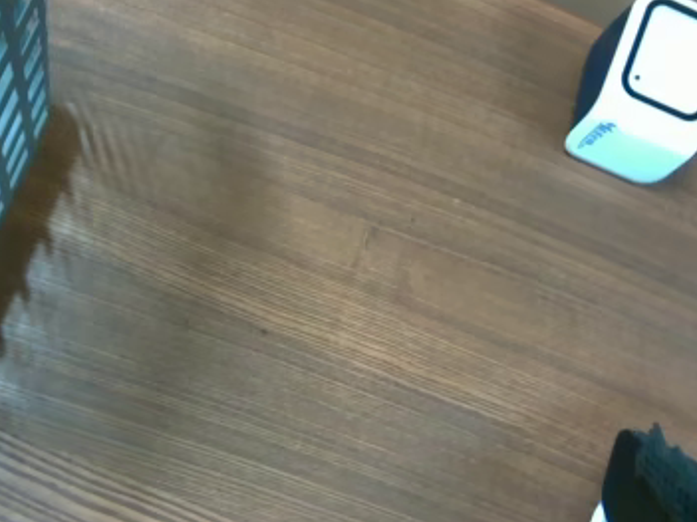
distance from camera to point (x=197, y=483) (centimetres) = 39
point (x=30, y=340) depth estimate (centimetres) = 39
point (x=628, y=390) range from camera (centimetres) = 50
